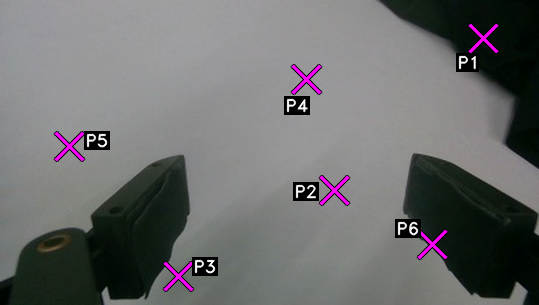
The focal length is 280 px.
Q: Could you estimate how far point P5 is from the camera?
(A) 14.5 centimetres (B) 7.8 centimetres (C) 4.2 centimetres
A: (A) 14.5 centimetres
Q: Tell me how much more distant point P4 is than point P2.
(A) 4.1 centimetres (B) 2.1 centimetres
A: (A) 4.1 centimetres
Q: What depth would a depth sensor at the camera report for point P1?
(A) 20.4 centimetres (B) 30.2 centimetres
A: (A) 20.4 centimetres
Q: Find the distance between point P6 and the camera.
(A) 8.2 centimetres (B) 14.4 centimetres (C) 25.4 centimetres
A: (A) 8.2 centimetres
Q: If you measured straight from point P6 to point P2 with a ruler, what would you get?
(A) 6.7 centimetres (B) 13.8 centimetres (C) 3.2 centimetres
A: (A) 6.7 centimetres
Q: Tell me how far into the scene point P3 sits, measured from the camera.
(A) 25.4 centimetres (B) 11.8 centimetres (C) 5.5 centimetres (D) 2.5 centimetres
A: (B) 11.8 centimetres
